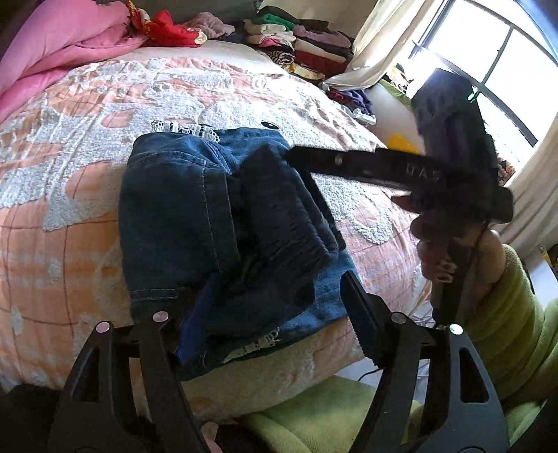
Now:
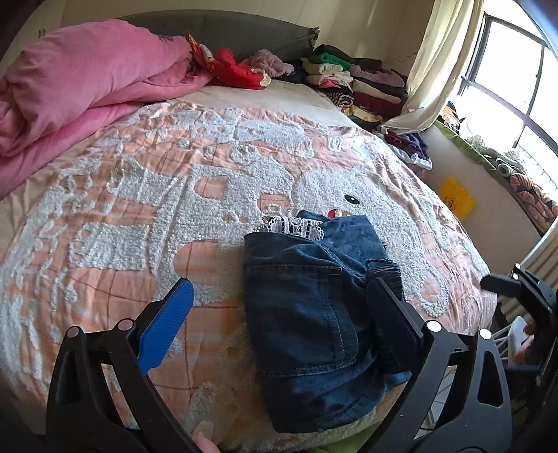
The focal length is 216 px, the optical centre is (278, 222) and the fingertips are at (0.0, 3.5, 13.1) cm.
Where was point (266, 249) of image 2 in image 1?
[143, 147]
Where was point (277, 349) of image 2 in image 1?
[143, 261]
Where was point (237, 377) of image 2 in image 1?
[114, 305]
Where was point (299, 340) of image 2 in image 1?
[168, 247]
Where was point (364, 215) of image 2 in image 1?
[277, 132]
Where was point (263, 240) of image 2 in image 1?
[144, 139]
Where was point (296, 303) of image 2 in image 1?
[169, 201]
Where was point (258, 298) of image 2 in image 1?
[128, 199]
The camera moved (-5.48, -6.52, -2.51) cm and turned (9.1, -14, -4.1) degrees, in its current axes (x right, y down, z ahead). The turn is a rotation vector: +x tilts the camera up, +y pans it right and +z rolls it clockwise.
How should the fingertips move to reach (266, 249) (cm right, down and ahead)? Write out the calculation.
Same point in image 1: (143, 147)
Lens distortion: too large to triangulate
Depth by eye ≈ 20.3 cm
Right of the camera = (x − centre x) × depth / focal length = (266 − 278) × 20.3 / 216 = -1.1 cm
Down from the camera = (y − centre y) × depth / focal length = (249 − 222) × 20.3 / 216 = 2.5 cm
Offset = (right, down, depth) − fingertips = (-1.1, 2.5, 20.3) − (0.0, 3.5, 13.1) = (-1.1, -1.0, 7.2) cm
Is that point where the fingertips would close? no
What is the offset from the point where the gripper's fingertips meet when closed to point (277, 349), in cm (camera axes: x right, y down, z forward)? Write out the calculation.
Same point in image 1: (143, 261)
Lens distortion: too large to triangulate
Depth by eye ≈ 14.3 cm
Right of the camera ≈ -0.1 cm
Down from the camera ≈ 9.6 cm
Offset = (right, down, depth) − fingertips = (-0.1, 9.6, 14.3) − (0.0, 3.5, 13.1) = (-0.1, 6.1, 1.2) cm
Is that point where the fingertips would close? no
